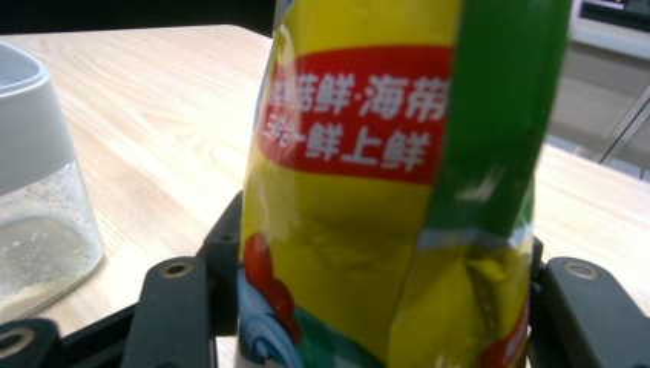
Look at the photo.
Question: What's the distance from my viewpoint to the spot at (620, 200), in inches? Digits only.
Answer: 13.1

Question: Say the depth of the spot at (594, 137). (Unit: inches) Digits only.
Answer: 50.1

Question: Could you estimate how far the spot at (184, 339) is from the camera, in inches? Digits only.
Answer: 2.1

